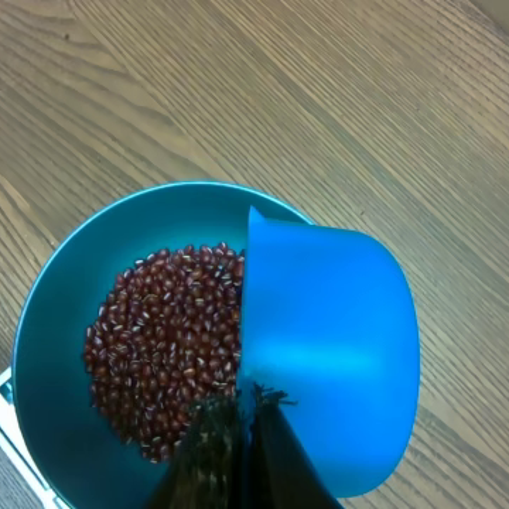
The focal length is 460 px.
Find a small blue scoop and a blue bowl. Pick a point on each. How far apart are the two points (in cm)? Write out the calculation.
Small blue scoop: at (330, 313), depth ≈ 10.3 cm
Blue bowl: at (178, 214), depth ≈ 24.7 cm
Offset in the image plane ≈ 6.6 cm
Depth offset = 24.7 - 10.3 = 14.4 cm
Distance = sqrt(offset in the image plane^2 + depth offset^2) = sqrt(6.6^2 + 14.4^2) = 15.8 cm
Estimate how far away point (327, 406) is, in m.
0.098
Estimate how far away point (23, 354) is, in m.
0.211
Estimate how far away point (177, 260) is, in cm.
26.8
